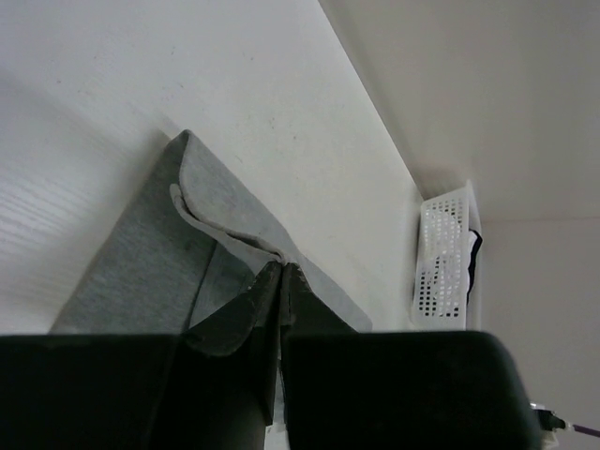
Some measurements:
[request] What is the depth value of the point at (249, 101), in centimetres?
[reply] Around 33.6 centimetres.
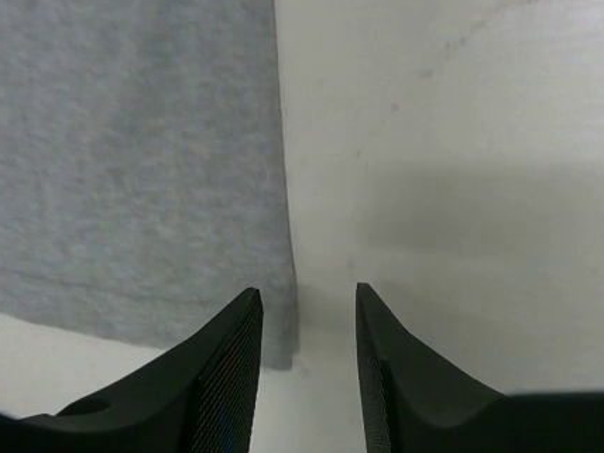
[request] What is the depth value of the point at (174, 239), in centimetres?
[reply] Around 19.5 centimetres.
